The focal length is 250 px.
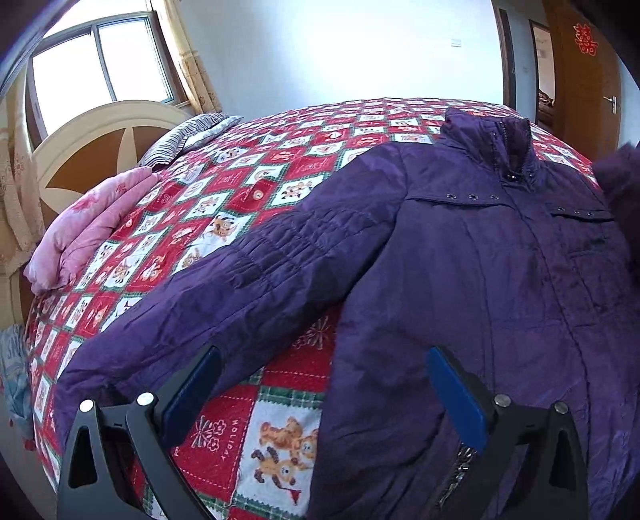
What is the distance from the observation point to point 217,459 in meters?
0.126

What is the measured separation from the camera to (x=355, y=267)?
0.582 feet

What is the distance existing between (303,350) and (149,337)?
0.122m

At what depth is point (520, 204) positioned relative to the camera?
8.35 inches

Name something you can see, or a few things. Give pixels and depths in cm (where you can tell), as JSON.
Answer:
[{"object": "striped pillow", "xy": [188, 132], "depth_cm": 98.3}, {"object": "large purple padded jacket", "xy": [472, 256], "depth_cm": 16.8}, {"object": "folded pink blanket", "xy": [92, 228]}, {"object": "headboard", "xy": [100, 136]}]

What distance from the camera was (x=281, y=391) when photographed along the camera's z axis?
0.513 ft

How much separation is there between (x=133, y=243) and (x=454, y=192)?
563 millimetres

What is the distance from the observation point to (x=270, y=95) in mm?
1685

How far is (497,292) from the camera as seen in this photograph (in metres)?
0.143

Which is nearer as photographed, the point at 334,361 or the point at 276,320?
the point at 334,361

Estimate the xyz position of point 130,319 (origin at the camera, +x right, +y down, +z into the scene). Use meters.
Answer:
(-0.161, 0.037, 0.159)

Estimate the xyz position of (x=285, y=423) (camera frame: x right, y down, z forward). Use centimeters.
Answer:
(-2.4, 9.8, 14.1)

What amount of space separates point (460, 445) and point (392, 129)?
0.609m

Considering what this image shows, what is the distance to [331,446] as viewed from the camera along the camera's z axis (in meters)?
0.107

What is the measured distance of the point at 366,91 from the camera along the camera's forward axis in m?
1.574

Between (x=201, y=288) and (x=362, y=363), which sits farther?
(x=201, y=288)

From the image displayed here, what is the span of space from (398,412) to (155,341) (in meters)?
0.172

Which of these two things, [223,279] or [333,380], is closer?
[333,380]
